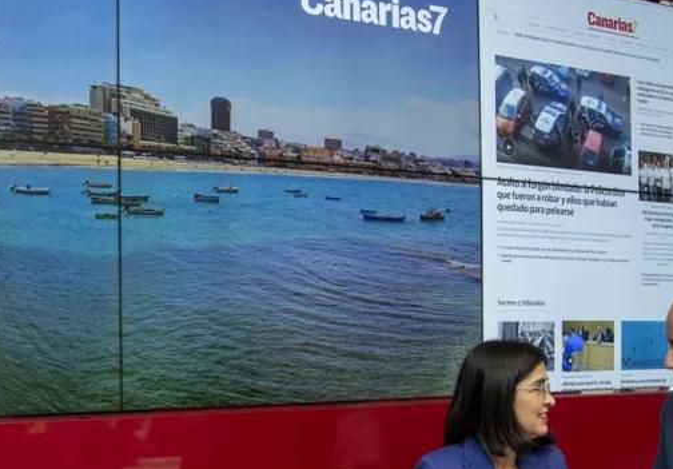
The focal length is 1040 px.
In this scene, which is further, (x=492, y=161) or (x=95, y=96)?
(x=492, y=161)

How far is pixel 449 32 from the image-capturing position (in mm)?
3771

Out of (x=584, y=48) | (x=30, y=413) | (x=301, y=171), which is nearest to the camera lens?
(x=30, y=413)

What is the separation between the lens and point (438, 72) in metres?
3.73

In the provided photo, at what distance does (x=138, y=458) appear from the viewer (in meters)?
2.94

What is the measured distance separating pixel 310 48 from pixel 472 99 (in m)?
0.65

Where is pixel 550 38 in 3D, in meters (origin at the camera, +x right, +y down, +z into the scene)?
(0.80, -0.73, 4.01)

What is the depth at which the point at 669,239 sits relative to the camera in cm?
425

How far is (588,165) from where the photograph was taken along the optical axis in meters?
4.05

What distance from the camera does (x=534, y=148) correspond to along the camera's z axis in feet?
12.8

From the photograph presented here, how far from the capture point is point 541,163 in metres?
3.93

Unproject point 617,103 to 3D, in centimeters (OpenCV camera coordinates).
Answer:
(110, -51, 416)

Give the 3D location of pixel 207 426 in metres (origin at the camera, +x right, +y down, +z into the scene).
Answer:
(-0.38, 0.57, 3.05)

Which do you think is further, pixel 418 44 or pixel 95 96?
pixel 418 44

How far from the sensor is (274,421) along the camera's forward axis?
3.17 meters

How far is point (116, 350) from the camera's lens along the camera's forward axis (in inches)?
119

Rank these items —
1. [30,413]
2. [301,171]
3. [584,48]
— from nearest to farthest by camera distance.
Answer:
[30,413], [301,171], [584,48]

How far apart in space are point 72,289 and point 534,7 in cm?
205

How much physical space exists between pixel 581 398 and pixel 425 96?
4.11 feet

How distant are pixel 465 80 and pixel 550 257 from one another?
2.38 ft

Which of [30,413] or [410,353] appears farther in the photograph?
[410,353]

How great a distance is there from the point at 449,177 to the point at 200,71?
0.96m

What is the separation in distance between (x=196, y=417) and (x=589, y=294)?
1.71 metres
